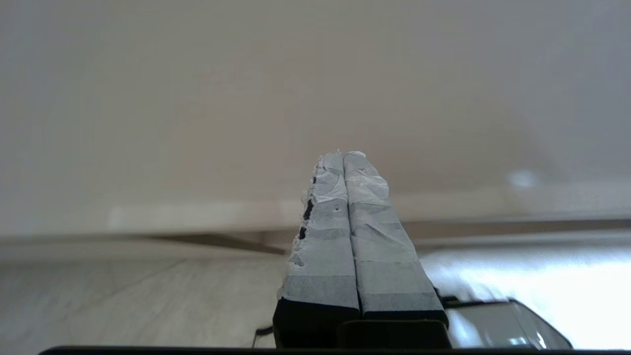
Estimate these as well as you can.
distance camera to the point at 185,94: 268 mm
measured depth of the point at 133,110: 267 mm
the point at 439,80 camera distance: 261 mm
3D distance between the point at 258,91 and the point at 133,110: 106 mm
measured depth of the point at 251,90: 267 mm
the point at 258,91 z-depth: 267 mm
